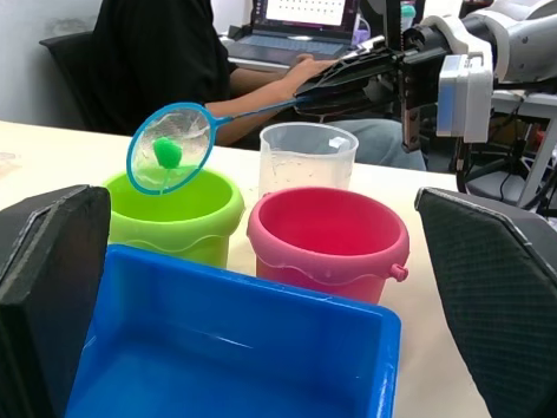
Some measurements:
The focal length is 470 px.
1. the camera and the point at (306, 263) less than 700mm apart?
yes
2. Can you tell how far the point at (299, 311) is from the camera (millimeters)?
275mm
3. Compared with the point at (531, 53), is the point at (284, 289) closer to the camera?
yes
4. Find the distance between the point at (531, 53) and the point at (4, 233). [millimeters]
362mm
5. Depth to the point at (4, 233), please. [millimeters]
65mm
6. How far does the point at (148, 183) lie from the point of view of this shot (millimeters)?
346mm
